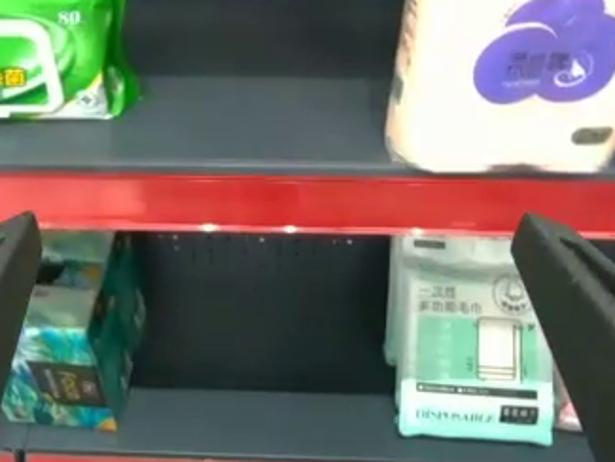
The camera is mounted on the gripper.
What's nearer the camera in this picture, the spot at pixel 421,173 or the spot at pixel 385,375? spot at pixel 421,173
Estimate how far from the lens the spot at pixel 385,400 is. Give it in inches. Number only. 30.1
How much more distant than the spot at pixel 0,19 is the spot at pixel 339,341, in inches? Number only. 16.3
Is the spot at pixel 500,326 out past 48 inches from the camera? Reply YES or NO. NO
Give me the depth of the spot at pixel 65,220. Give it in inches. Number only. 16.6
